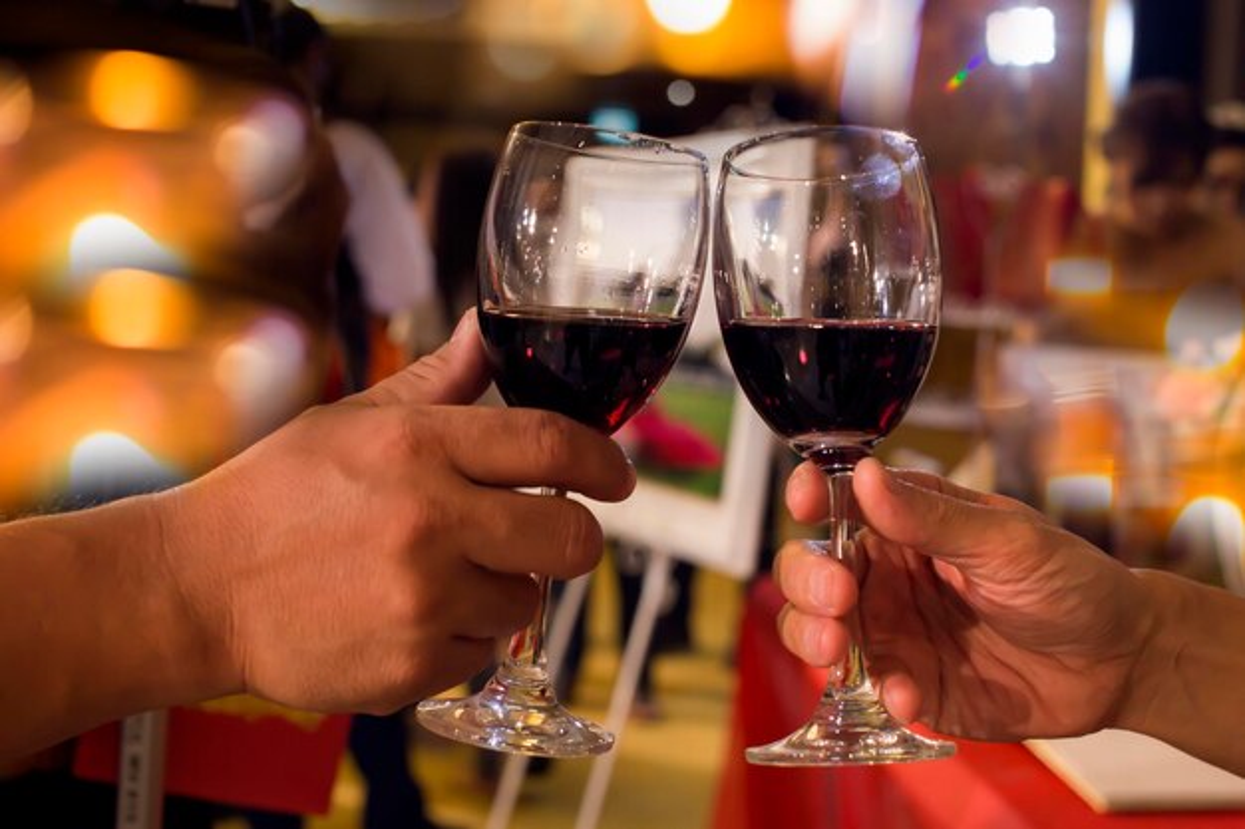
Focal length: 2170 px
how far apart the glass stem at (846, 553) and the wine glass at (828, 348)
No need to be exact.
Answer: Roughly 7 cm.
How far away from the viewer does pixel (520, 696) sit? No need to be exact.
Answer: Roughly 62 cm.
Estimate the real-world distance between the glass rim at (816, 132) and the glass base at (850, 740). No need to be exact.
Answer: Roughly 19 cm.
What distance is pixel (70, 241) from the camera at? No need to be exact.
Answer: Roughly 84 cm.
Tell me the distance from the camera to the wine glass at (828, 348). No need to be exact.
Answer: Roughly 63 cm.
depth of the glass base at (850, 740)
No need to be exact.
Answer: Roughly 63 cm.
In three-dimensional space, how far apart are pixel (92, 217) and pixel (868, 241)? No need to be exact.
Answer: Roughly 35 cm.
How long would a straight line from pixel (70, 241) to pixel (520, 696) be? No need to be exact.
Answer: Roughly 33 cm.
